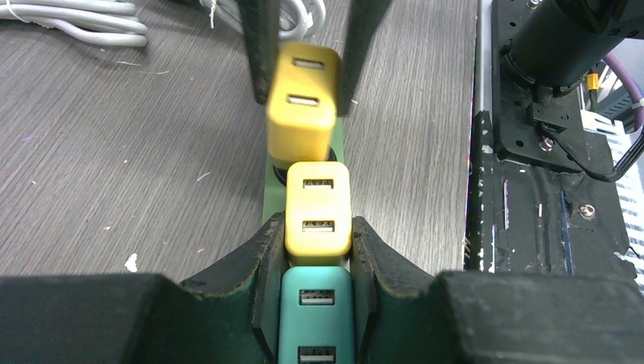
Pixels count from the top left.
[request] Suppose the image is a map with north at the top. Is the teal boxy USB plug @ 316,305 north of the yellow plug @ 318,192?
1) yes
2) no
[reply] 2)
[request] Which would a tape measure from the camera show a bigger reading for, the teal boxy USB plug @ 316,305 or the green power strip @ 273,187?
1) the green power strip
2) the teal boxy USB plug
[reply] 1)
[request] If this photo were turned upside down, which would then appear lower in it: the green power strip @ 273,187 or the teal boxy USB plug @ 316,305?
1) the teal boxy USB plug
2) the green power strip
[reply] 2)
